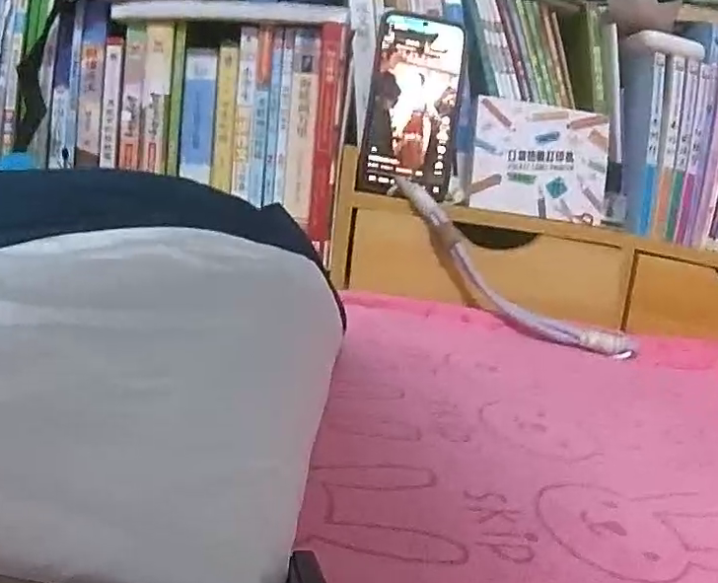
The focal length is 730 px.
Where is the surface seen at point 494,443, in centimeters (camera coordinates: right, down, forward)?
(6.2, 6.7, 32.5)

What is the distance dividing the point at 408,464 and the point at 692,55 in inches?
19.58

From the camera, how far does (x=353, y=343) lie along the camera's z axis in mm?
459

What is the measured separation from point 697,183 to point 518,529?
1.559ft

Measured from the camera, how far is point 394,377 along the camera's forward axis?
1.314 feet

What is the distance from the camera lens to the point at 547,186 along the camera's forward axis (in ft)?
1.929

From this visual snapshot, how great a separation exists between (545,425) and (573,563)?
0.440 ft

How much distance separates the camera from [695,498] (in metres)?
0.289

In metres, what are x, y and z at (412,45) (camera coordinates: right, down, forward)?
(0.050, -0.211, 0.611)

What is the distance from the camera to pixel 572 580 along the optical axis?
0.213m

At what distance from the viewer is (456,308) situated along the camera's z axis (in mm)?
570

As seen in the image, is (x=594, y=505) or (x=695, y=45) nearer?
(x=594, y=505)

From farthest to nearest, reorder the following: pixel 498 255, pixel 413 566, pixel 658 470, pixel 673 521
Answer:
pixel 498 255
pixel 658 470
pixel 673 521
pixel 413 566

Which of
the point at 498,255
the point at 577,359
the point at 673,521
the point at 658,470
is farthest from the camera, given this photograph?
the point at 498,255

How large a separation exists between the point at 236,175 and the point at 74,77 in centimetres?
16.2

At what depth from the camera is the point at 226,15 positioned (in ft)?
1.887

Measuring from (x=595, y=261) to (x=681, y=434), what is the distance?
0.238 meters

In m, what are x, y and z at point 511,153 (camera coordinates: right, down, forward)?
(0.125, -0.113, 0.587)

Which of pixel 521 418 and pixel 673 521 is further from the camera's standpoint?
pixel 521 418

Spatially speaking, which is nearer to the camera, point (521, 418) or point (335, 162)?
point (521, 418)

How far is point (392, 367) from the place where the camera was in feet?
1.388

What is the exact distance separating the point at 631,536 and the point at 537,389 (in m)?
0.171

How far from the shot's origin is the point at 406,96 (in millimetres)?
609
